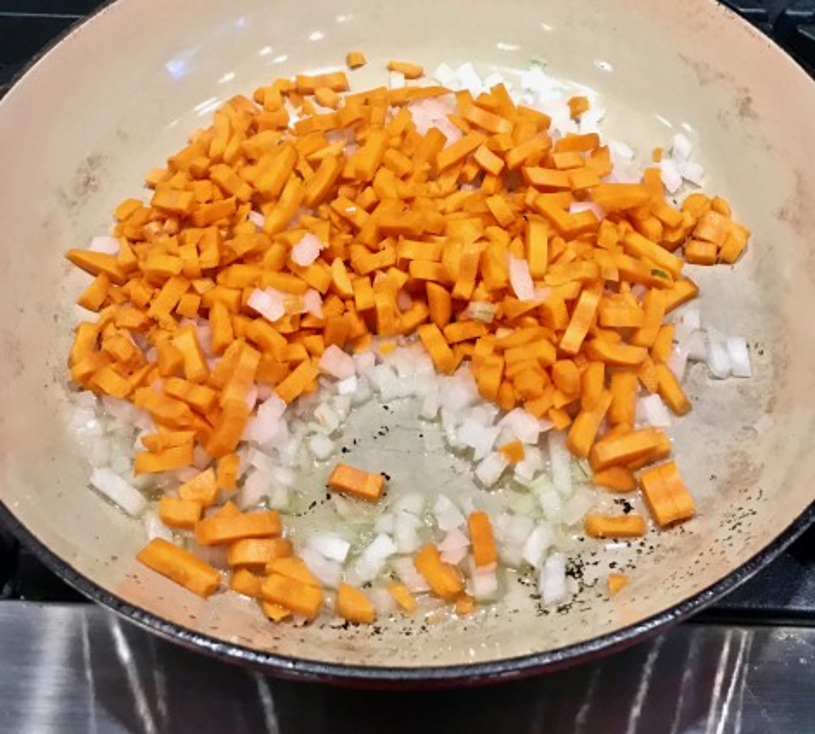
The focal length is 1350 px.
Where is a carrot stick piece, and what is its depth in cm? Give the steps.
Position in the image: (237, 527)
Endpoints: (195, 532), (278, 522)
Size in the image = sqrt((278 - 195)^2 + (532 - 522)^2) = 84 px
Physical size ≈ 2.5 cm
Depth = focal length * physical size / size in the image = 1350 * 2.5 / 84 = 40.2 cm
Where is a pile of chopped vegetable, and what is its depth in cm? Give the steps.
Position in the image: (389, 301)
Endpoints: (83, 404), (741, 249)
Size in the image = sqrt((741 - 83)^2 + (404 - 249)^2) = 676 px
Physical size ≈ 22.2 cm
Depth = focal length * physical size / size in the image = 1350 * 22.2 / 676 = 44.3 cm
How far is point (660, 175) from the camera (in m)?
0.483
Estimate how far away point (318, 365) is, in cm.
44.3
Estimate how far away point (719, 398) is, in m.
0.438
